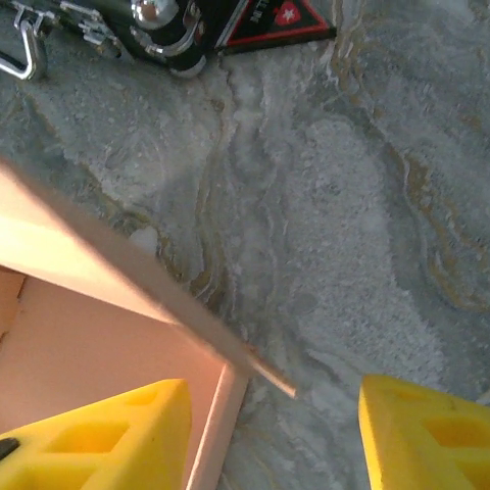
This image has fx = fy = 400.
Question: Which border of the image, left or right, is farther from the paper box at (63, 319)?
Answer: Right.

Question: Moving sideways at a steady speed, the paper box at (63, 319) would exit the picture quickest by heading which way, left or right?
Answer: Left.

